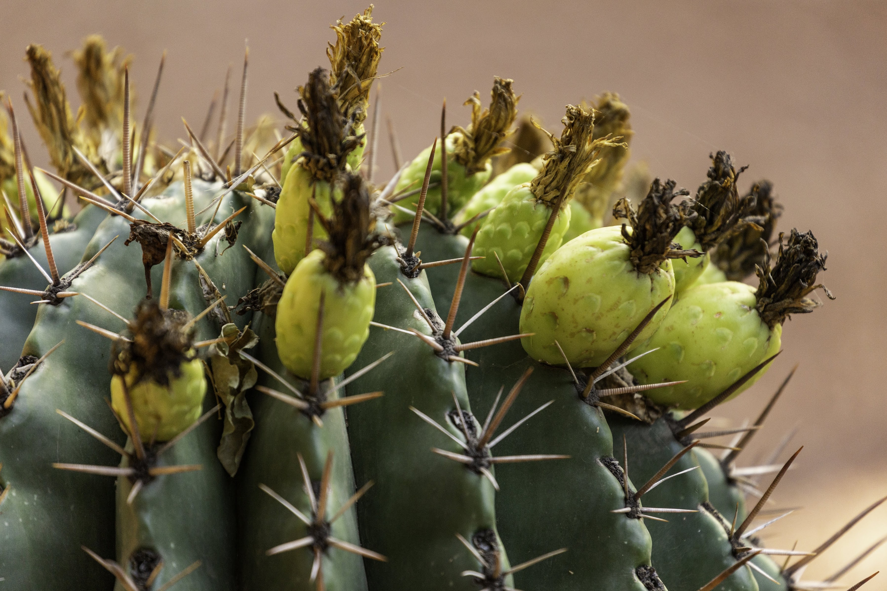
Would a 0.04 meters slot accommodate the yellow-green fruit seen at (591, 300) widthwise? yes
between the unripe cactus fruit seen at (729, 327) and the green cactus fruit seen at (311, 171) which is further from camera the unripe cactus fruit
how long is the unripe cactus fruit seen at (729, 327)
Roughly is fine. 0.06 meters
Hey, how wide's the unripe cactus fruit seen at (729, 327)? Roughly is fine. 0.03 meters
Report the longest visible dimension of the green cactus fruit seen at (311, 171). Roughly is fine. 0.04 meters
Tell me the distance between the unripe cactus fruit seen at (729, 327) and the yellow-green fruit seen at (591, 300). Roughly is fine. 0.05 meters
